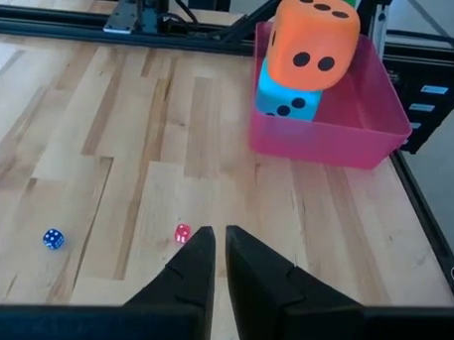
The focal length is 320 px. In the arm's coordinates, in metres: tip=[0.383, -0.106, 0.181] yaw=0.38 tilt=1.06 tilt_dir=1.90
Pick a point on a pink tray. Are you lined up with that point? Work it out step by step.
Pink tray: at (338, 149)
Going straight down, the gripper lands: below the picture
Offset right in the picture ≈ 0.181 m
Offset up in the picture ≈ 0.228 m
Picture right, in the arm's axes = (cos(yaw), sin(yaw)) = (cos(0.38), sin(0.38)) = (0.929, 0.371)
Picture up, in the arm's axes = (-sin(yaw), cos(yaw)) = (-0.371, 0.929)
Move = offset right × picture right + offset up × picture up = 0.181 × (0.929, 0.371) + 0.228 × (-0.371, 0.929) = (0.084, 0.279) m
Goal = tip + move = (0.383, -0.106) + (0.084, 0.279) = (0.467, 0.173) m
Length of the move = √(0.084² + 0.279²) = 0.291 m
Lined up (within 0.02 m)? 0.291 ≥ 0.02, so no
